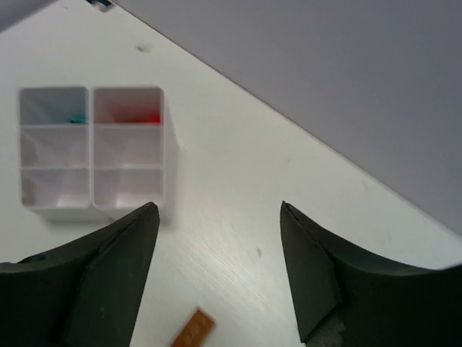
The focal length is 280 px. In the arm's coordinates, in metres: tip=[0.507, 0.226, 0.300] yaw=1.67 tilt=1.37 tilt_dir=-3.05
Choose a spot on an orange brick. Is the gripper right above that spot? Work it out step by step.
Orange brick: at (193, 335)
Going straight down, the gripper lands at: (221, 282)
Offset right in the image ≈ -0.035 m
Offset up in the image ≈ -0.067 m
Image right, in the arm's axes = (cos(yaw), sin(yaw)) = (cos(1.67), sin(1.67)) = (-0.099, 0.995)
Image up, in the arm's axes = (-sin(yaw), cos(yaw)) = (-0.995, -0.099)
Move = offset right × image right + offset up × image up = -0.035 × (-0.099, 0.995) + (-0.067) × (-0.995, -0.099) = (0.070, -0.028) m
New position = tip + move = (0.507, 0.226) + (0.070, -0.028) = (0.577, 0.198) m
Distance to move = √(0.070² + (-0.028)²) = 0.075 m
Lined up (within 0.02 m)? 0.075 ≥ 0.02, so no
